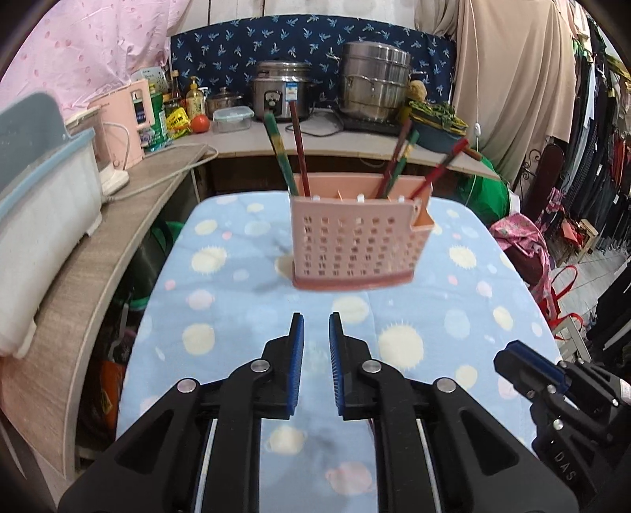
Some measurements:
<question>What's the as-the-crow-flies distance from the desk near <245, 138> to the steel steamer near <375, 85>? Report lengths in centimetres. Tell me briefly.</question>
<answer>Somewhere around 49.2 cm.</answer>
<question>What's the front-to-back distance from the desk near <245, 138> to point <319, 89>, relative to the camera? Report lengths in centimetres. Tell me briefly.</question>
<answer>Around 31.1 cm, I think.</answer>
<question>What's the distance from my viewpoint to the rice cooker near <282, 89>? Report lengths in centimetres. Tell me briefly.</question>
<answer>74.8 cm from the camera.</answer>
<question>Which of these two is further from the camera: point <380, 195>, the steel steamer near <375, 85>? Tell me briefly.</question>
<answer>The steel steamer near <375, 85>.</answer>
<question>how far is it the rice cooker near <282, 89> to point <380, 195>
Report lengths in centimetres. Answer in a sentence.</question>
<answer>It comes to 73.4 cm.</answer>
